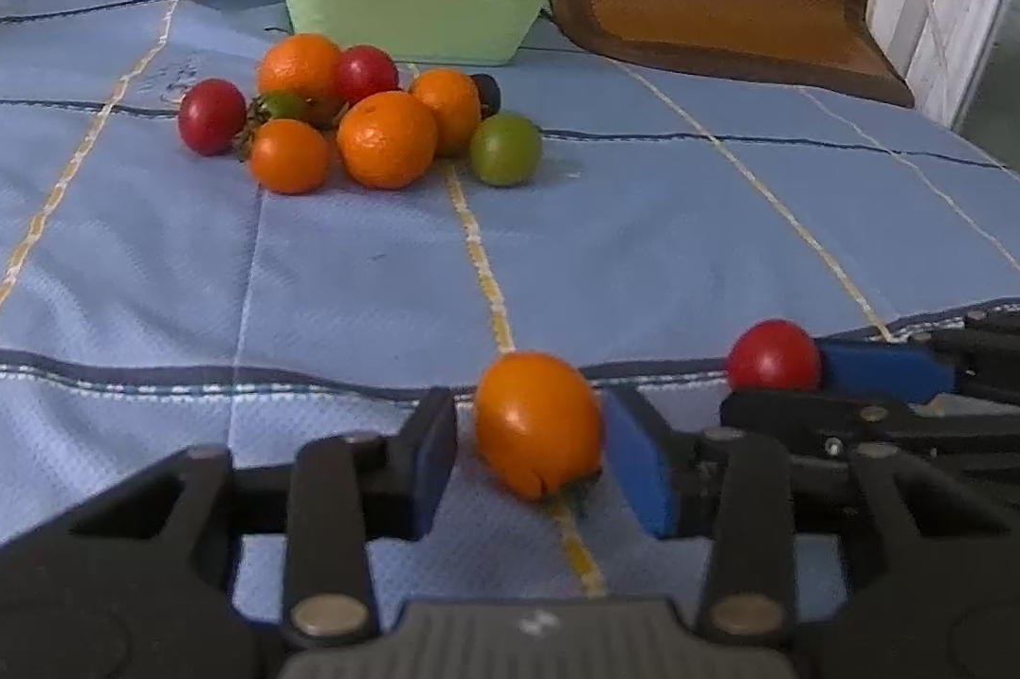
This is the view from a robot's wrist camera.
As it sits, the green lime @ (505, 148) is 2.5 cm tall.
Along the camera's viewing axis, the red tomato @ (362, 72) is 27.3 cm out.
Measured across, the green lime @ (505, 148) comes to 2.8 cm.
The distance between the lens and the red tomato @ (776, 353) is 19.1 cm.
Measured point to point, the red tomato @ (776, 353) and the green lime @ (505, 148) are 13.3 cm apart.
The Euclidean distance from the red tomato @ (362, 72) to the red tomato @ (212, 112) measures 6.3 cm.
